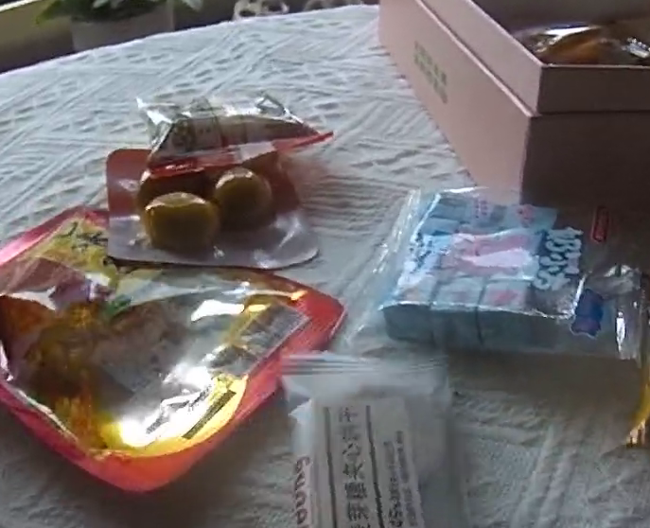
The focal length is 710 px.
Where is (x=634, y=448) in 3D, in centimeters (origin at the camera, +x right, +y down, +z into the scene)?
(8.7, 5.0, 18.0)

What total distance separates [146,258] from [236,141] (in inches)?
2.64

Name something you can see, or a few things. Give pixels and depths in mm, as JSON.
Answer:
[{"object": "white tablecloth", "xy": [10, 514], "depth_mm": 171}, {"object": "white label", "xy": [379, 504], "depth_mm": 150}, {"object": "red-yellow pouch", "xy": [124, 353], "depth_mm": 200}, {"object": "blue candy pack", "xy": [502, 277], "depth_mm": 209}]

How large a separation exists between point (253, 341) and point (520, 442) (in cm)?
8.2

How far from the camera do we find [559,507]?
168 millimetres

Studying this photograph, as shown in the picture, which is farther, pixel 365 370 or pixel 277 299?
pixel 277 299

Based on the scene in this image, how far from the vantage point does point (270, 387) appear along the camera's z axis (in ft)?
0.620

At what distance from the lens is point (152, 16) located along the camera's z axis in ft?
5.334

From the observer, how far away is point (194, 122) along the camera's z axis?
0.895 feet

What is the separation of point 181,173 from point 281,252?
5.0 cm

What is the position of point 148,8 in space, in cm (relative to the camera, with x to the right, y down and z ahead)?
(-43.0, -62.4, 160.4)

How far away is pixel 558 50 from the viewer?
345 millimetres

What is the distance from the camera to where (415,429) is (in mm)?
167

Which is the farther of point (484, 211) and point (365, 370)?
point (484, 211)

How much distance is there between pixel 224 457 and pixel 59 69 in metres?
0.308

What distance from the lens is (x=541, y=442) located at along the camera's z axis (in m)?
0.184

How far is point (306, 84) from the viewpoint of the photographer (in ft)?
1.169

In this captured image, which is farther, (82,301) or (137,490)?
(82,301)
